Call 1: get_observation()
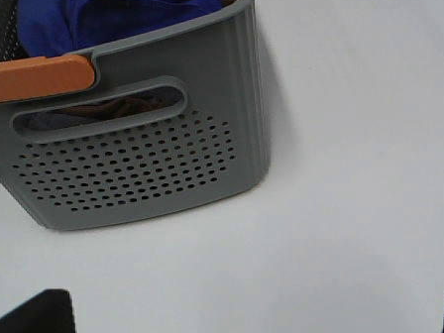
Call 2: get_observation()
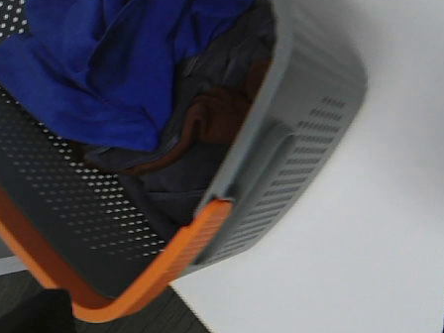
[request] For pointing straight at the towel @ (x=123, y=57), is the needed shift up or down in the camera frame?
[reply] Up
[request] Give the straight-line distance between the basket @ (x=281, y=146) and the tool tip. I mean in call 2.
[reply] 213 mm
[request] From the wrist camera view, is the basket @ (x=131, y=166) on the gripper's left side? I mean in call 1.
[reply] Yes
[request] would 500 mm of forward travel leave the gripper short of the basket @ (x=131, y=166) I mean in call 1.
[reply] No
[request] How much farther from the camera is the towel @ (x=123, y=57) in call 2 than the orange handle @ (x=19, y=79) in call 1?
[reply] 137 mm
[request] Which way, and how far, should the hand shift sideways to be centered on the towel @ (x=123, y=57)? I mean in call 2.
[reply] Left: 115 mm
